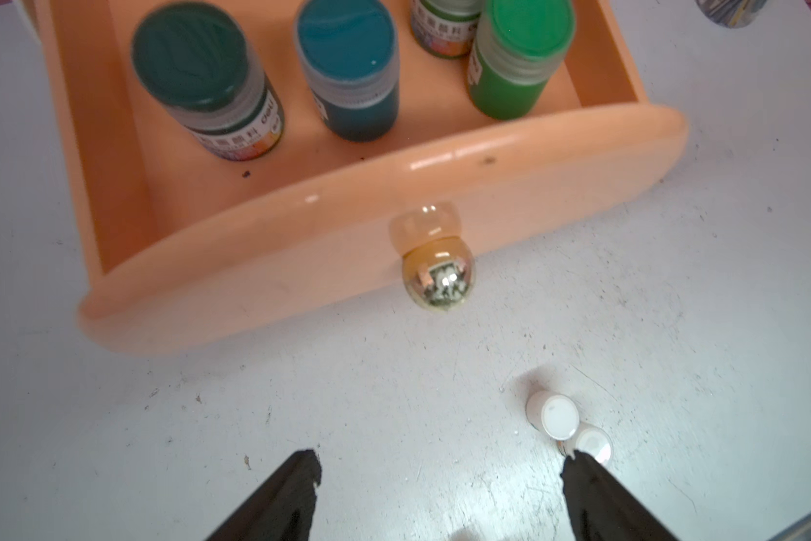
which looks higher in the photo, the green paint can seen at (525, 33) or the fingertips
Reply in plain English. In the photo, the green paint can seen at (525, 33) appears higher than the fingertips.
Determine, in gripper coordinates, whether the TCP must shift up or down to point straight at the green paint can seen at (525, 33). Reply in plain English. In the gripper frame, pointing straight at the green paint can seen at (525, 33) requires the gripper to move up.
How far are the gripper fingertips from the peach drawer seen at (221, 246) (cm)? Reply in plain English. From the fingertips, the distance to the peach drawer seen at (221, 246) comes to 7.8 centimetres.
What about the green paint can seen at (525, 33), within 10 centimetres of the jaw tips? Nope
